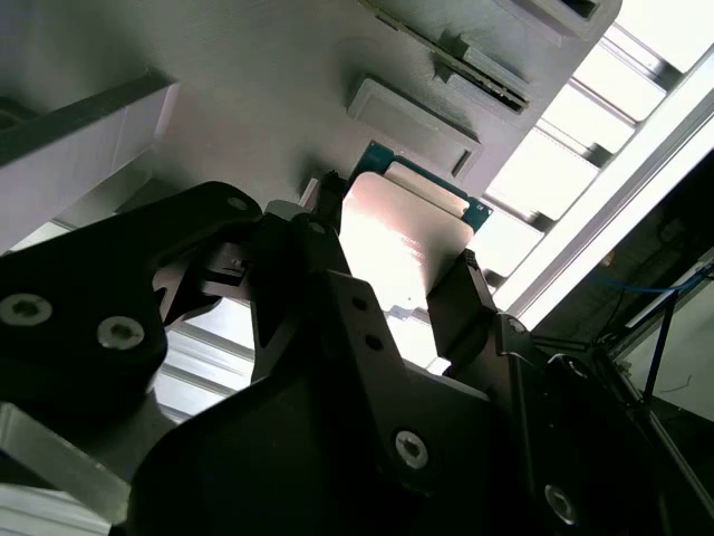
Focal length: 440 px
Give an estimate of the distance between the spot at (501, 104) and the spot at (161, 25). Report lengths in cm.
13.6 cm
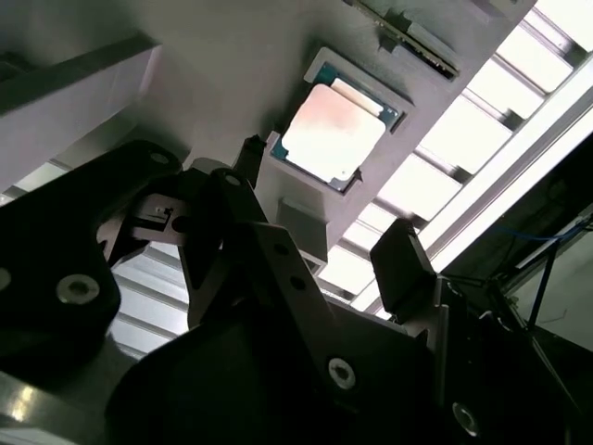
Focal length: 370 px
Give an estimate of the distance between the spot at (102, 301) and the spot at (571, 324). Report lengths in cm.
162.1 cm
